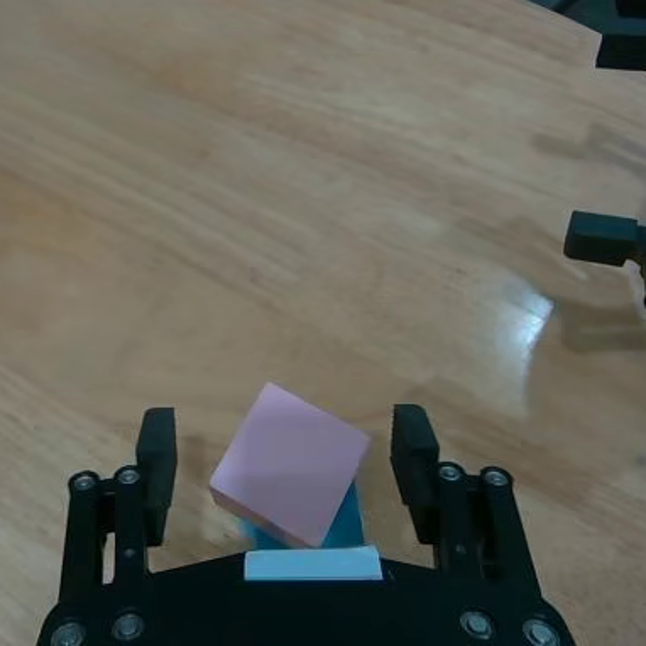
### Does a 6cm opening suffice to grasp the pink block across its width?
Yes.

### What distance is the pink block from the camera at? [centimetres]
Approximately 15.7cm.

